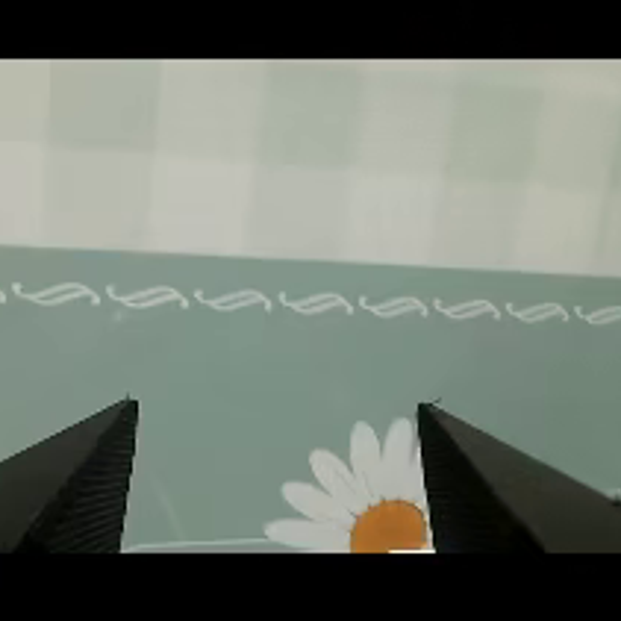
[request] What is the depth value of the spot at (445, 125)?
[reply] 11.2in
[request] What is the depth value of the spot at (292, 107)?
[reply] 10.5in
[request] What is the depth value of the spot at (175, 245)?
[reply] 10.8in
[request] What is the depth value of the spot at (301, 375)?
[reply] 11.9in
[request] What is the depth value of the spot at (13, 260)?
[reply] 10.3in
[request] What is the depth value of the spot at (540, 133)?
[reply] 11.6in
